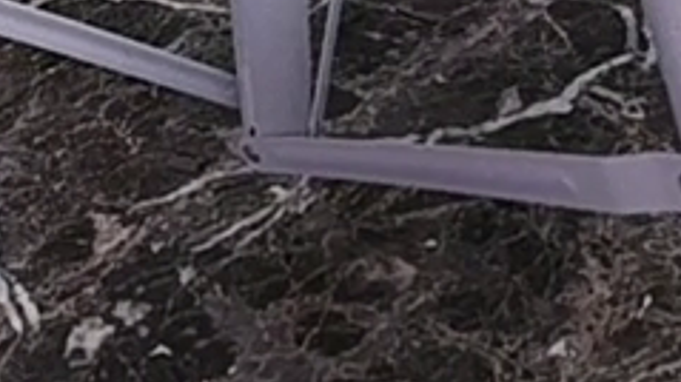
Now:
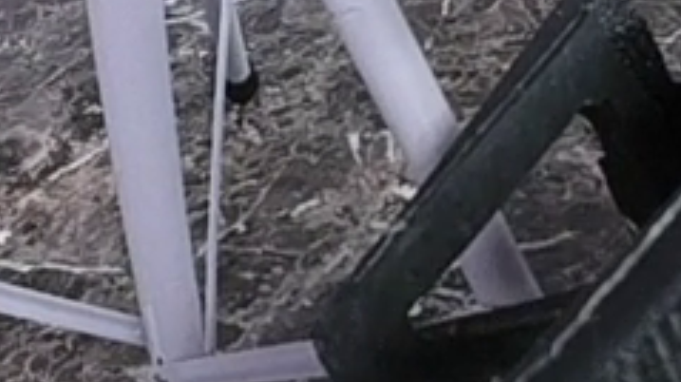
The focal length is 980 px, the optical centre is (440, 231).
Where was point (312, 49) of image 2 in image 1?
out of view
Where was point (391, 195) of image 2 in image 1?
out of view
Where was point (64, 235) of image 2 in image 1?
out of view
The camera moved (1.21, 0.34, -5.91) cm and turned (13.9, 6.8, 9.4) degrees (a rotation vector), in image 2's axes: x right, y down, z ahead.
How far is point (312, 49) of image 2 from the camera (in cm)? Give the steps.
In image 1: out of view, so can't triangulate
Depth ≈ 52.3 cm
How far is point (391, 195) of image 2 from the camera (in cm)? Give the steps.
In image 1: out of view, so can't triangulate
Depth ≈ 43.9 cm
